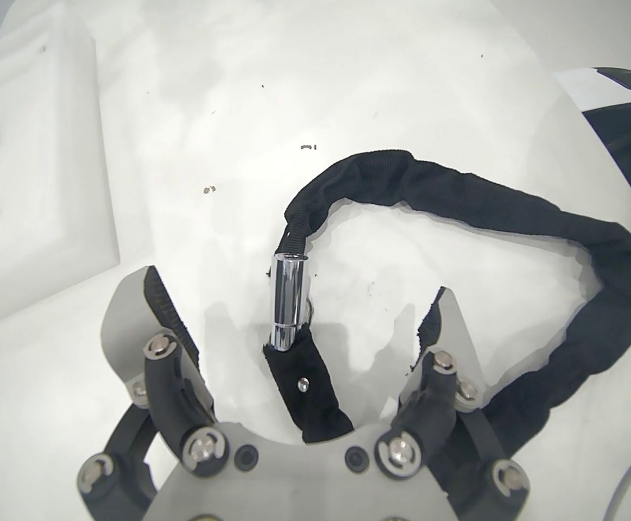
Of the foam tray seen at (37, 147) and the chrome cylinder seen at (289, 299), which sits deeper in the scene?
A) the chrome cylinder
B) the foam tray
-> B
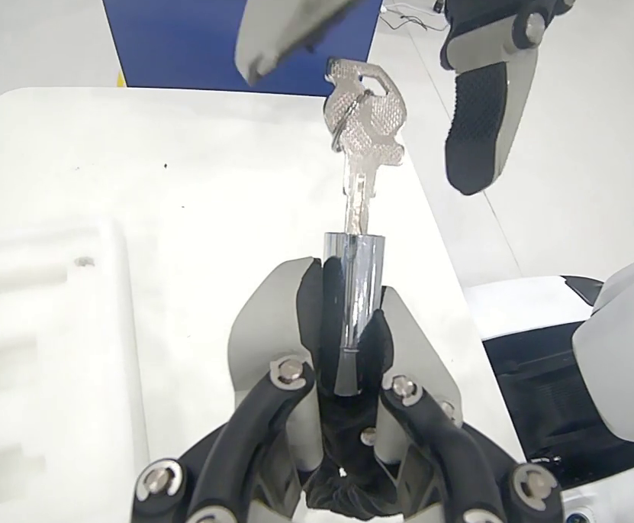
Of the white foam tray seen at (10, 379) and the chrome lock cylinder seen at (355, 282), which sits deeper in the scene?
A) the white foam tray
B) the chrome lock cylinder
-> A
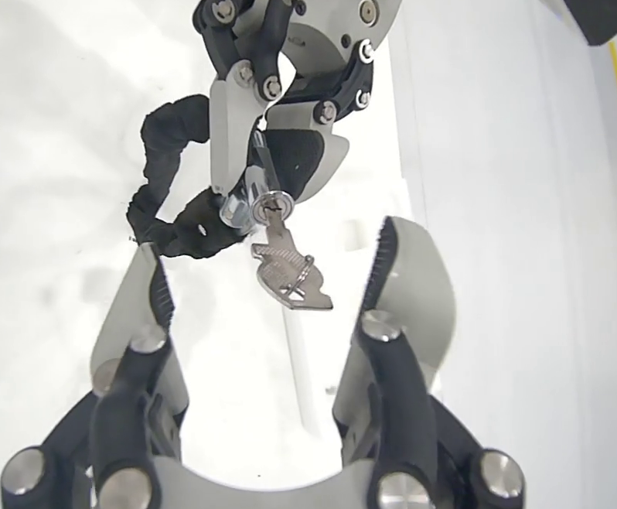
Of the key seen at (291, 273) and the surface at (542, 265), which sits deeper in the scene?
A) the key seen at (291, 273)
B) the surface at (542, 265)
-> B
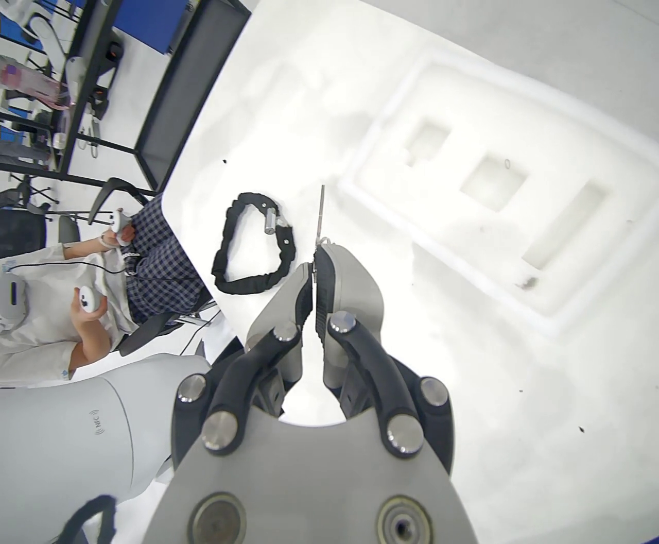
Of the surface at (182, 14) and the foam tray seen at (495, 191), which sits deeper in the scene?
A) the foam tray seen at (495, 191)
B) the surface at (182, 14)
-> B
